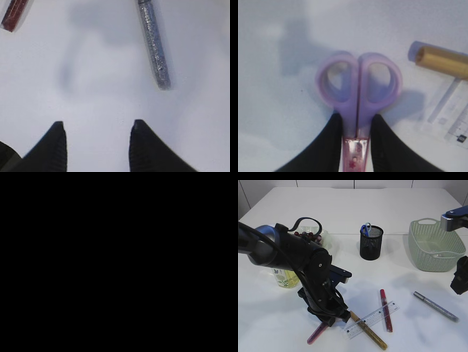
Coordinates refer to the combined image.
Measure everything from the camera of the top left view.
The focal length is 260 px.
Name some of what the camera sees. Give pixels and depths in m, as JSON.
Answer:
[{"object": "silver glue pen", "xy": [151, 28], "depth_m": 0.274}]

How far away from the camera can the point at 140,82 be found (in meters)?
0.296

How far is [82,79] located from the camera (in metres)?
0.293

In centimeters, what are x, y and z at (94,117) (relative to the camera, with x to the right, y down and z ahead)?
(-2.4, 3.7, 30.2)

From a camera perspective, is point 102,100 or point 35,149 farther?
point 102,100

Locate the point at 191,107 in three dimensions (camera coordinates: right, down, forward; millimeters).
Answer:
(86, 25, 303)

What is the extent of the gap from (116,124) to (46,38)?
12.7 centimetres

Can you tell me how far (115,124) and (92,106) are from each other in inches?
1.34

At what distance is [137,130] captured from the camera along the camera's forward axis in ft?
0.351

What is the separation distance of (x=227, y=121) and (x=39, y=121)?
216 mm

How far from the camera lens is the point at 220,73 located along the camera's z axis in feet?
0.972

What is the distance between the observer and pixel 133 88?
297 millimetres

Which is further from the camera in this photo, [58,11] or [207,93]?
[207,93]

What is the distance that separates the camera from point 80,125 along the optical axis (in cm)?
30.4

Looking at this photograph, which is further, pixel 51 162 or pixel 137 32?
pixel 137 32

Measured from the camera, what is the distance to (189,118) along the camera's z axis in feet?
1.004

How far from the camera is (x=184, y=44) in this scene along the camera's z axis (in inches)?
11.35

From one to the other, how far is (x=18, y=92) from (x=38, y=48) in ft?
0.185
